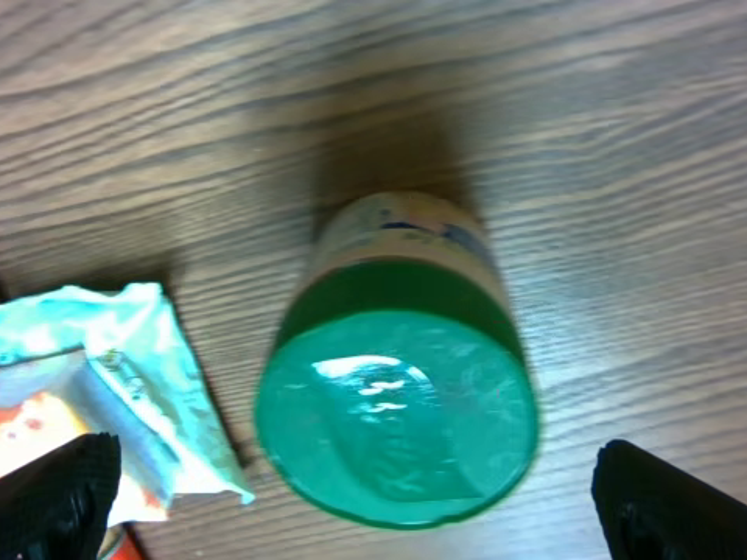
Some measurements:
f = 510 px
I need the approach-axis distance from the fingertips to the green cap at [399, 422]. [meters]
Approx. 0.016 meters
